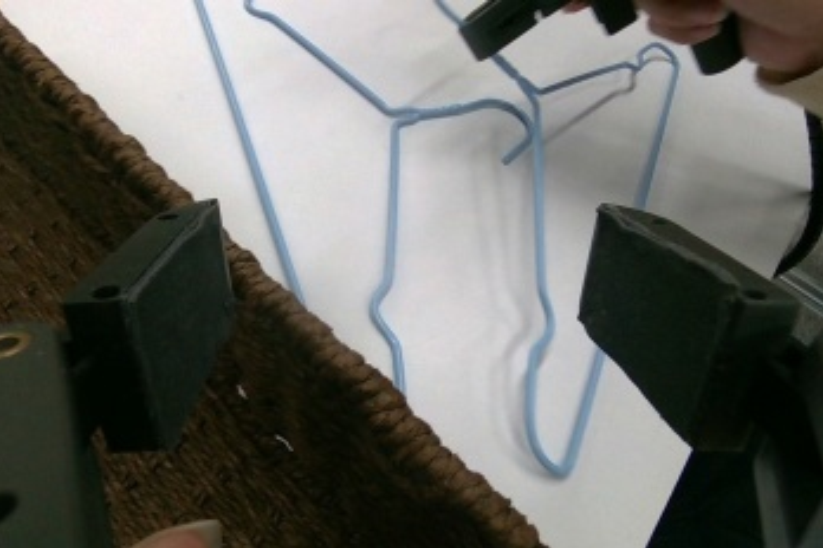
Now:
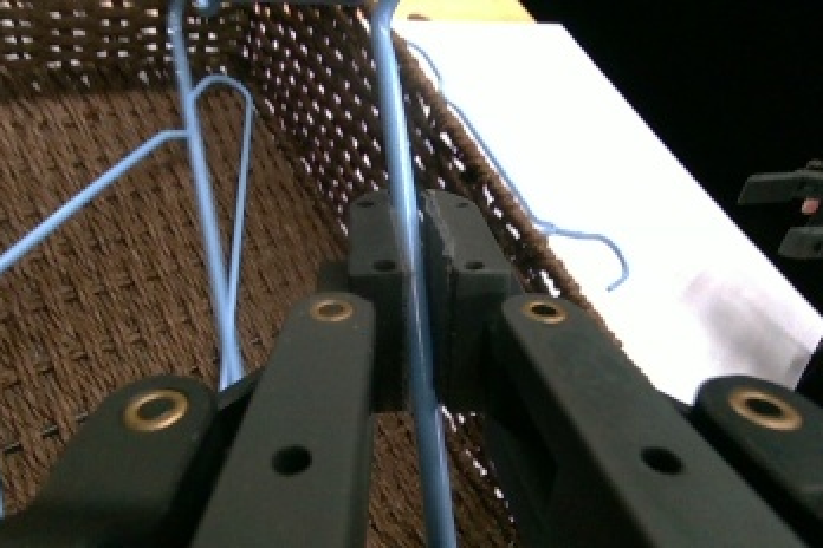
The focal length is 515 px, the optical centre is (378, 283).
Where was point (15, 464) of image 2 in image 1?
out of view
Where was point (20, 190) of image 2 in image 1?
out of view
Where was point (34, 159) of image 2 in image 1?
out of view
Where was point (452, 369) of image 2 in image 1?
on the gripper
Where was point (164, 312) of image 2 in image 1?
out of view
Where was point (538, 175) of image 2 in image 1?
[392, 58]
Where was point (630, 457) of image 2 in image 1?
on the gripper
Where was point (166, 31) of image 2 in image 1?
out of view
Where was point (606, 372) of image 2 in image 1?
on the gripper
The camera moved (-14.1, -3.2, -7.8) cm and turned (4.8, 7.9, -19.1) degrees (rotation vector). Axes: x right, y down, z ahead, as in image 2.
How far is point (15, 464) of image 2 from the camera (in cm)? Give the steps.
In image 1: out of view, so can't triangulate
Estimated depth: about 18.9 cm
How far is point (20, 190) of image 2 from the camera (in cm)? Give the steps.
In image 1: out of view, so can't triangulate
Estimated depth: about 24.2 cm
